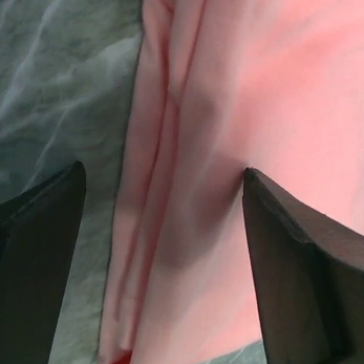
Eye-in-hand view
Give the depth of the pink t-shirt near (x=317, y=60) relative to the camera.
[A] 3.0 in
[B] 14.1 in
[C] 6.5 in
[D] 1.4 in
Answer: [C]
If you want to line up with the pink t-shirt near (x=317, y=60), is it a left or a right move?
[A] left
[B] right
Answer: [B]
